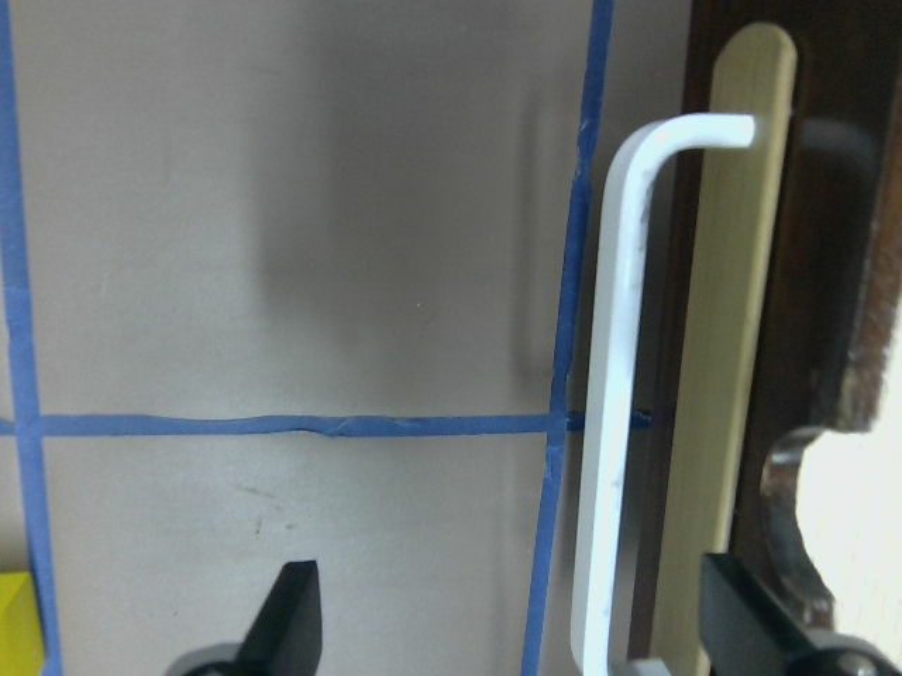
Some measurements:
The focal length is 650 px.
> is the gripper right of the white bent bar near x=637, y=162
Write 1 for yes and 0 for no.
0
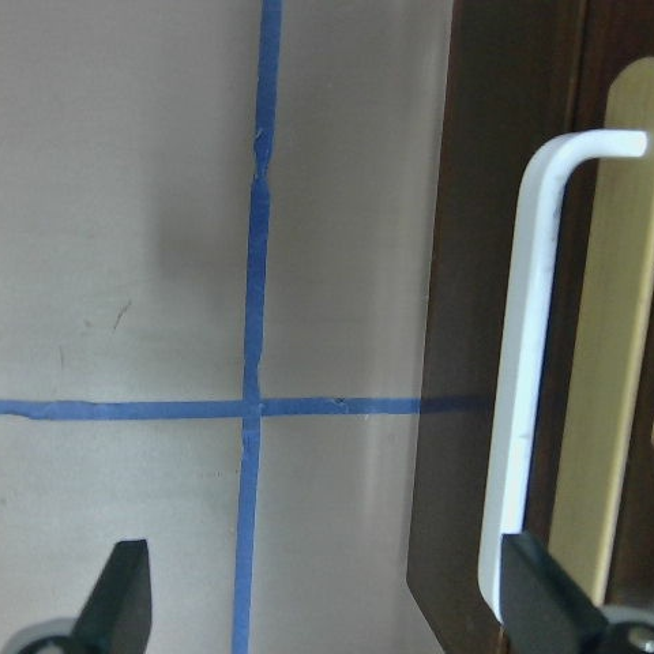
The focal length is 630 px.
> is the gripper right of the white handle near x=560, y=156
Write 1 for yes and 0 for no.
0
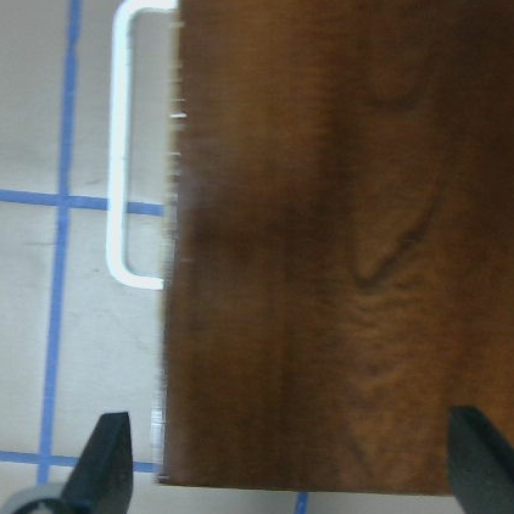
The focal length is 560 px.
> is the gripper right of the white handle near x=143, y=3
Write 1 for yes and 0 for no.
1
